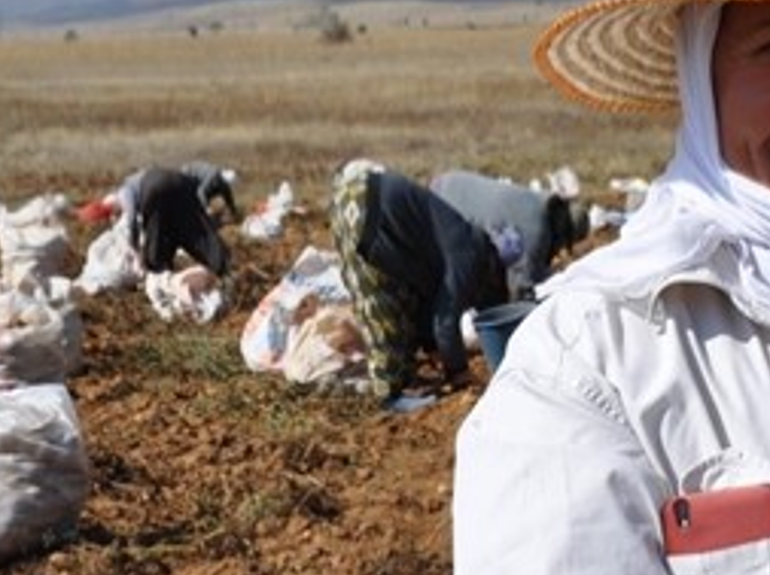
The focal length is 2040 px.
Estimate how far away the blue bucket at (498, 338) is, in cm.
664.8
